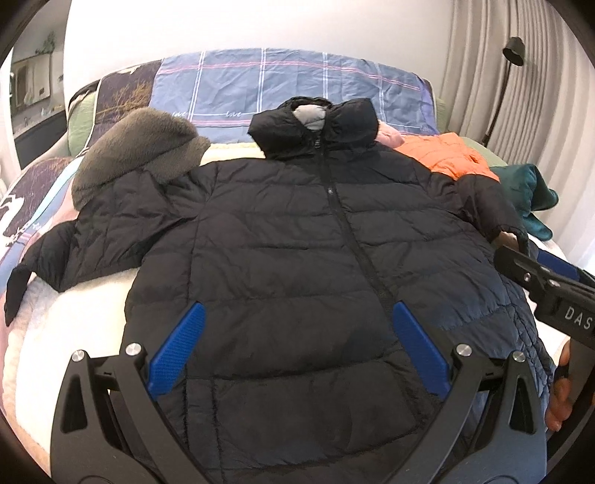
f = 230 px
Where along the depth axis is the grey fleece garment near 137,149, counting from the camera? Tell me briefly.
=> It's roughly 28.1 centimeters from the lens.
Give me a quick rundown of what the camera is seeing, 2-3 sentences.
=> A black quilted puffer jacket is spread out in front of the gripper, with a fuzzy grey item, an orange item and a teal item around it. Patterned fabric is draped behind it, and there are pale curtains and a black lamp on the right. A hand is partly visible at the right edge.
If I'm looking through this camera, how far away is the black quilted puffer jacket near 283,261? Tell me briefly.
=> It's about 22.1 centimeters away.
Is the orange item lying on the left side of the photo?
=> No, it's on the right side.
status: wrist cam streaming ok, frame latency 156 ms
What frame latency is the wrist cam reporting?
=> The reported frame latency is 156 ms.
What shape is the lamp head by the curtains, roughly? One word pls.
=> Cylindrical
